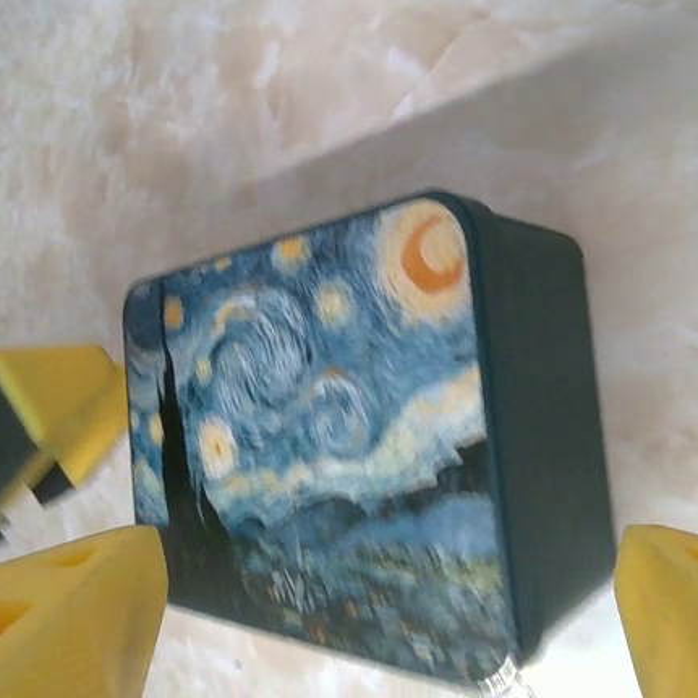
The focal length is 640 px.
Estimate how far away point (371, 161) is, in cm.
28.0
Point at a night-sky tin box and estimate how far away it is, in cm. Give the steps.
Position in the image: (371, 467)
Opposite edges: (340, 219), (390, 665)
Size in the image = √((390 − 340)² + (665 − 219)²) = 449 px
Real size ≈ 12.6 cm
Distance = focal length × real size / size in the image = 640 × 12.6 / 449 = 18.0 cm
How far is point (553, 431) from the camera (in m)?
0.18
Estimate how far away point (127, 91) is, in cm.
41.8
